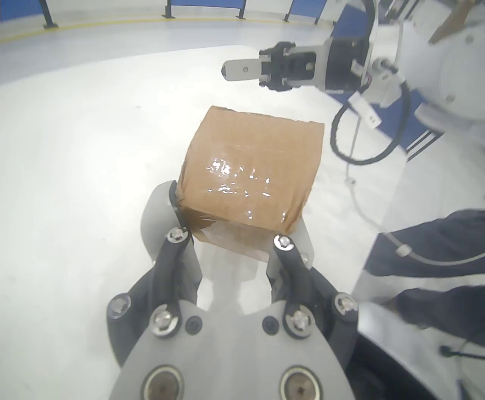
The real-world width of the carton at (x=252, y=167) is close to 0.08 m.
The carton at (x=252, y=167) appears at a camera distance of 0.11 m.
